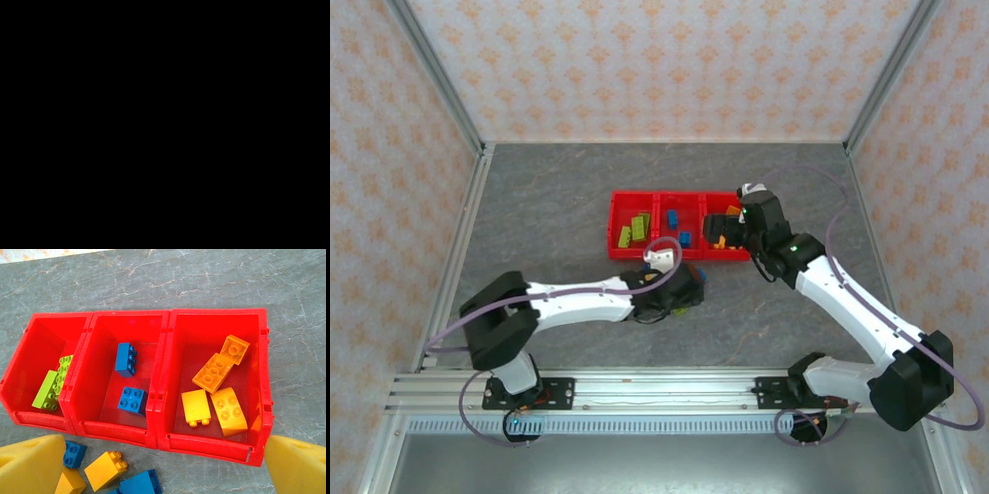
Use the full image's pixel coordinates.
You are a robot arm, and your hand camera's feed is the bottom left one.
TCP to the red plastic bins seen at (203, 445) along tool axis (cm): 10
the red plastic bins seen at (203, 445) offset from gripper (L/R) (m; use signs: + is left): -0.04
